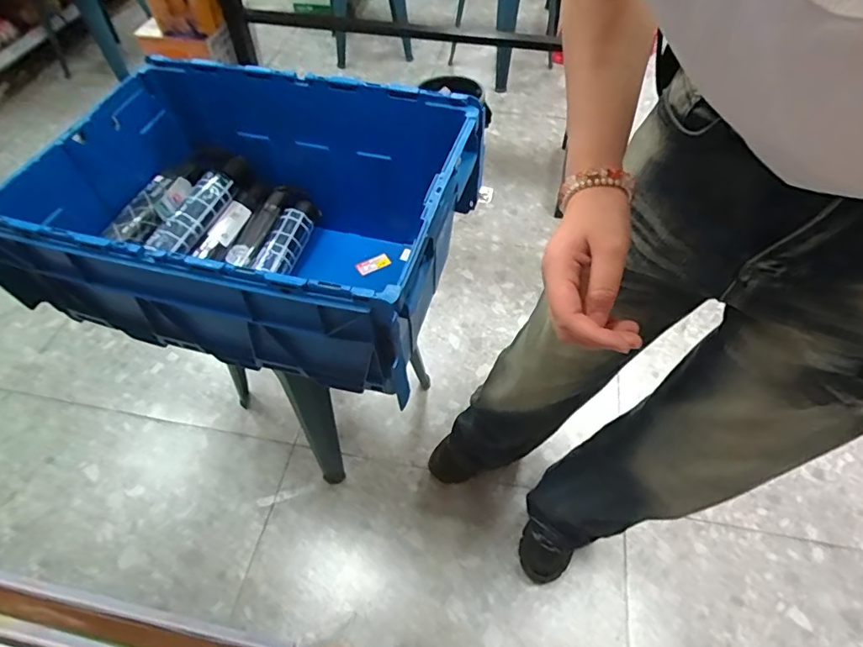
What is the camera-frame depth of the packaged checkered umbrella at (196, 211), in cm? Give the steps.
Edges: (243, 160), (164, 250)
True size across the line of sight ≈ 20.7 cm
Size in the image = √((243 − 164)² + (250 − 160)²) = 120 px
Focal length ≈ 490 px
Depth = focal length × true size / size in the image = 490 × 20.7 / 120 = 84.5 cm
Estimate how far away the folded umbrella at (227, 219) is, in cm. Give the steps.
Edges: (257, 184), (205, 258)
True size across the line of sight ≈ 16.2 cm
Size in the image = √((257 − 205)² + (258 − 184)²) = 90 px
Depth = focal length × true size / size in the image = 490 × 16.2 / 90 = 88.2 cm
